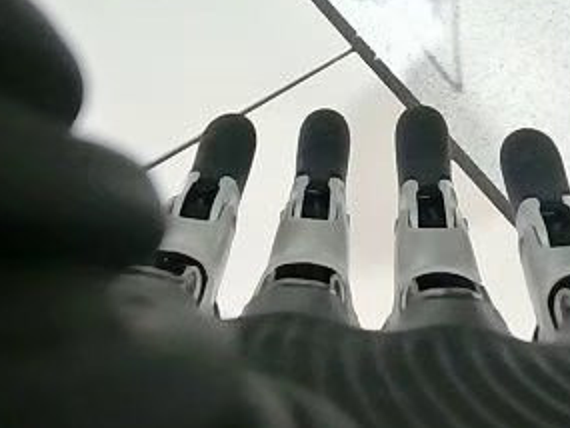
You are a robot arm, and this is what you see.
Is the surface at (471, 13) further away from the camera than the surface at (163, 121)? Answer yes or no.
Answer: yes
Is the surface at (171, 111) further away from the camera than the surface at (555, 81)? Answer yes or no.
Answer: no
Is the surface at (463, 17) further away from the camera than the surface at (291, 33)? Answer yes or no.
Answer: yes
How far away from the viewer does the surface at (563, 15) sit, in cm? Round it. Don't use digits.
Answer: fifty-one centimetres
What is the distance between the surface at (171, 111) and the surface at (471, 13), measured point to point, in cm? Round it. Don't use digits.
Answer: thirty-five centimetres
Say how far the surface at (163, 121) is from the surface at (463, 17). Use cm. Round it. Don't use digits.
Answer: thirty-five centimetres
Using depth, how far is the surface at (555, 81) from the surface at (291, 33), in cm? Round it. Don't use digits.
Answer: twenty-six centimetres
